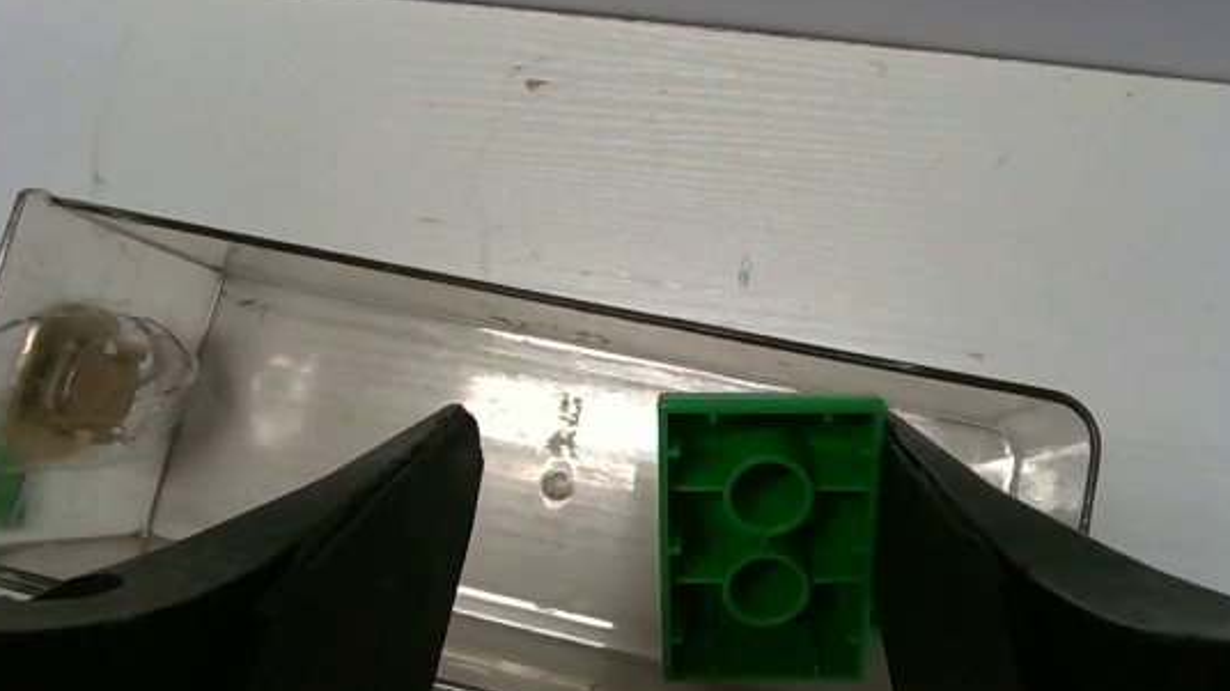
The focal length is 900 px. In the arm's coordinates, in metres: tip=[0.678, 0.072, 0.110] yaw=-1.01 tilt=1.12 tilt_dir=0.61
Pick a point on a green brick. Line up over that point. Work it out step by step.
Green brick: pixel (769, 536)
Going straight down, the gripper lands at: (667, 430)
Offset right in the image ≈ 0.017 m
Offset up in the image ≈ -0.018 m
Image right, in the arm's axes = (cos(yaw), sin(yaw)) = (cos(-1.01), sin(-1.01)) = (0.532, -0.847)
Image up, in the arm's axes = (-sin(yaw), cos(yaw)) = (0.847, 0.532)
Move = offset right · image right + offset up · image up = 0.017 · (0.532, -0.847) + (-0.018) · (0.847, 0.532) = (-0.006, -0.024) m
Goal = tip + move = (0.678, 0.072) + (-0.006, -0.024) = (0.672, 0.048) m
Length of the move = √((-0.006)² + (-0.024)²) = 0.025 m
Already lined up (within 0.02 m)? 0.025 ≥ 0.02, so no
